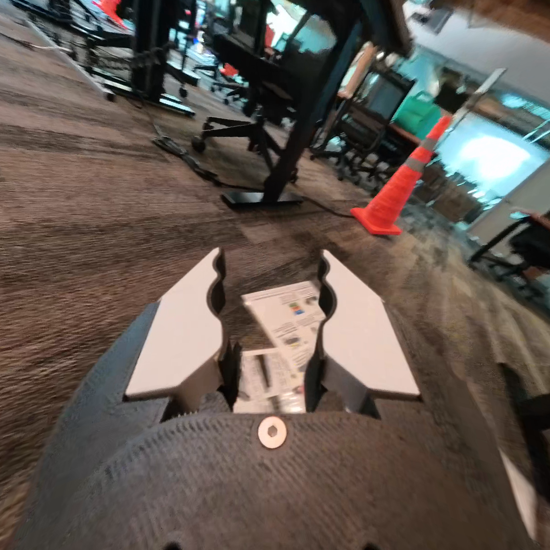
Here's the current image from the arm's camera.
**Question:** Quick one: depth of pixel <267, 382>? Reply in plain English.
**Answer:** Somewhere near 18.2 inches.

**Question:** Any idea how far pixel <156, 35> is from pixel <69, 216>? Reply in plain English.
**Answer:** ~51.3 inches

**Question:** Is the distance from the camera to pixel <376, 79> greater than the distance to pixel <75, 224>? Answer yes or no.
**Answer:** yes

**Question:** Quick check: how far is pixel <51, 6> from pixel <376, 79>? Reply in plain English.
**Answer:** Around 102.4 inches.

**Question:** Pixel <265, 382> or pixel <156, 35>, which one's closer? Reply in plain English.
**Answer:** Pixel <265, 382> is closer to the camera.

